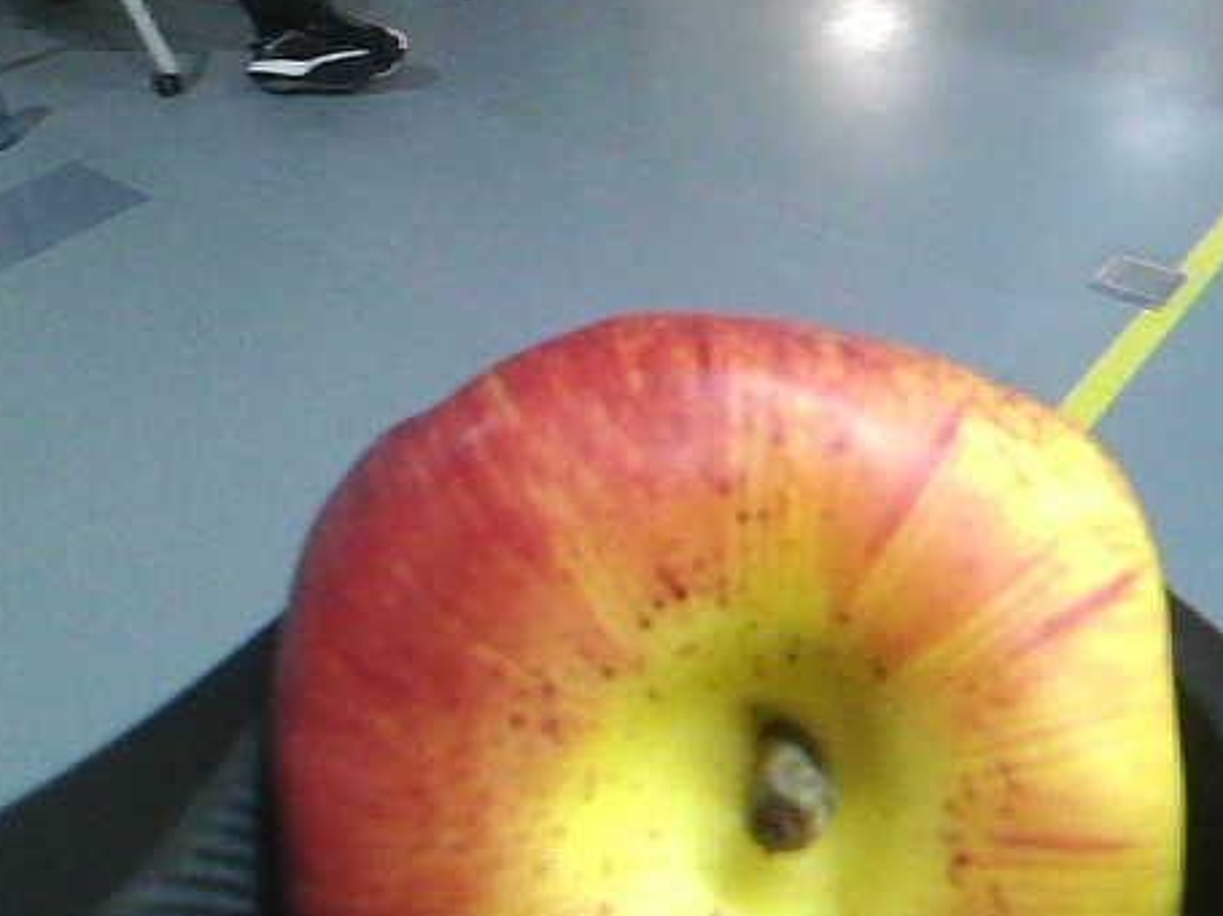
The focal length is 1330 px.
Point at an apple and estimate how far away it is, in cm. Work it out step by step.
Position in the image: (723, 682)
Opposite edges: (278, 666), (1170, 666)
Size in the image = 1170 − 278 = 892 px
Physical size ≈ 6.3 cm
Distance from the camera = focal length × physical size ÷ size in the image = 1330 × 6.3 ÷ 892 = 9.4 cm
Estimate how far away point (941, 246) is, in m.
2.230
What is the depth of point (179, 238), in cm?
232.3
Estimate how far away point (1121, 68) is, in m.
2.754
